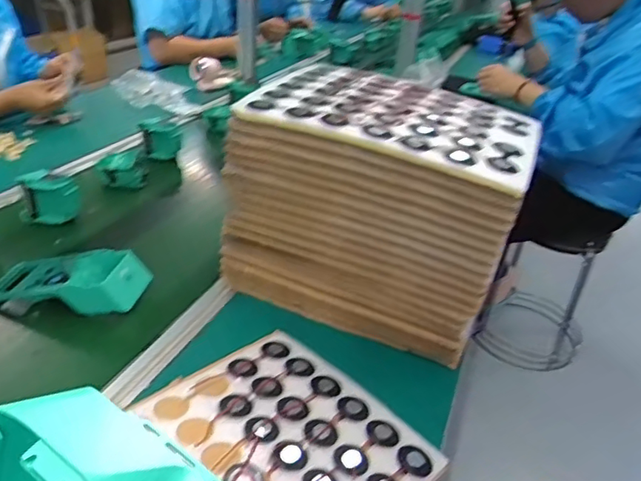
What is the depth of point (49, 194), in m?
0.824
